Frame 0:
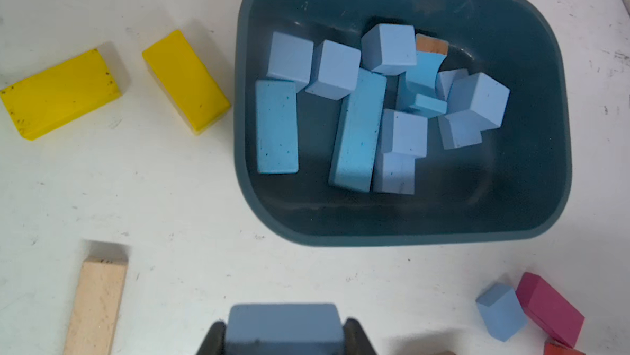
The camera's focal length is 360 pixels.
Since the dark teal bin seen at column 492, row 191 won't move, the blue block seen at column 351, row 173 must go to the right in the image to meet it.
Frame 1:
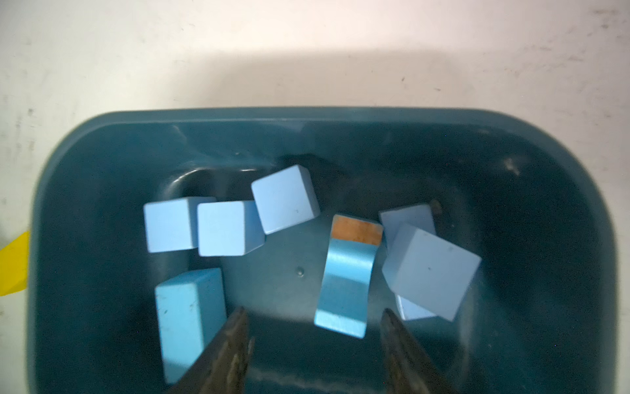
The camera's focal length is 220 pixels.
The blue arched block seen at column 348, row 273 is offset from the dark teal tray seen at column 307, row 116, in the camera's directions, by 0.022 meters right, 0.071 meters down and 0.039 meters forward.
